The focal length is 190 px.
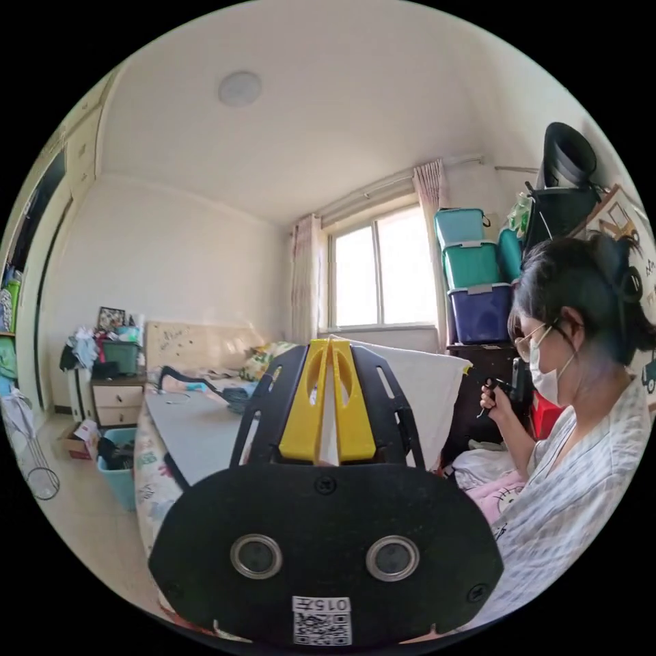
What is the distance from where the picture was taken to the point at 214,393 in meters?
1.23

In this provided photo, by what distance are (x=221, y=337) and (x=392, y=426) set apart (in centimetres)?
254.1

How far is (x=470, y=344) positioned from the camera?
1015 millimetres

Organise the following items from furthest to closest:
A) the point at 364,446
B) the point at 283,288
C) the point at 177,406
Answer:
the point at 283,288 > the point at 177,406 > the point at 364,446

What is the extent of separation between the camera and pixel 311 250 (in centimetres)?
250.3

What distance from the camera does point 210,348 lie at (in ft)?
6.73

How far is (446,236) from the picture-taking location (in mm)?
1050

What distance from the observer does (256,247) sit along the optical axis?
2601 mm

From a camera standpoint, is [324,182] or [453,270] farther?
[324,182]

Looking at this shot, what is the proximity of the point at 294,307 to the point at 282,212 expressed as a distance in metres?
1.47

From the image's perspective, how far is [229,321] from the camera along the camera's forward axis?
2.31 metres

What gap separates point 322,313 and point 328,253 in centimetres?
93.8

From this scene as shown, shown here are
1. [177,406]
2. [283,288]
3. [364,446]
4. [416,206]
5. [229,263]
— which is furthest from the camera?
[283,288]

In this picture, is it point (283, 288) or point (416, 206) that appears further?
point (283, 288)

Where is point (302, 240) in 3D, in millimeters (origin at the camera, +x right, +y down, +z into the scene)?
(-409, -1372, 2625)

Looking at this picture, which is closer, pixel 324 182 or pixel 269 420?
pixel 269 420

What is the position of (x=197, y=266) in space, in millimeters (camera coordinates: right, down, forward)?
(-1646, -834, 1970)

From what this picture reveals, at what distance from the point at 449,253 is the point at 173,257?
2752 mm

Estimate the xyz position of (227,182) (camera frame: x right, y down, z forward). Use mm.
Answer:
(-1287, -1887, 1741)

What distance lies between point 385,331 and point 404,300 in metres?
0.41

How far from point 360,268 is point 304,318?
0.99 meters

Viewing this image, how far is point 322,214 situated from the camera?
2.50 m

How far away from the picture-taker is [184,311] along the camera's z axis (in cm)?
184.6
